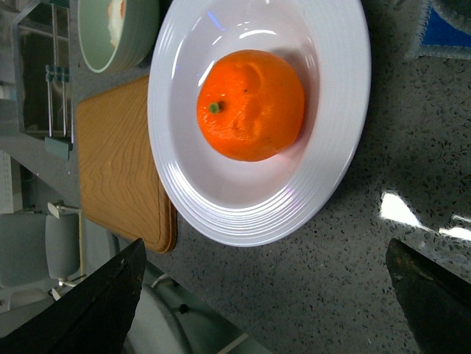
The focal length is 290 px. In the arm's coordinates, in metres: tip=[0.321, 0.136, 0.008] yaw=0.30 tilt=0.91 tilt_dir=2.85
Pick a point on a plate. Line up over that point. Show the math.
Plate: at (324, 177)
Going straight down, the gripper lands at: (382, 211)
Gap right in the image ≈ -0.021 m
Gap up in the image ≈ 0.020 m
Image right, in the arm's axes = (cos(yaw), sin(yaw)) = (cos(0.30), sin(0.30)) = (0.955, 0.296)
Image up, in the arm's axes = (-sin(yaw), cos(yaw)) = (-0.296, 0.955)
Move = gap right · image right + gap up · image up = -0.021 · (0.955, 0.296) + 0.020 · (-0.296, 0.955) = (-0.026, 0.013) m
Target = tip + move = (0.321, 0.136) + (-0.026, 0.013) = (0.295, 0.149) m
Length of the move = √((-0.026)² + 0.013²) = 0.029 m
Lined up before the move (within 0.02 m)? 0.029 ≥ 0.02, so no
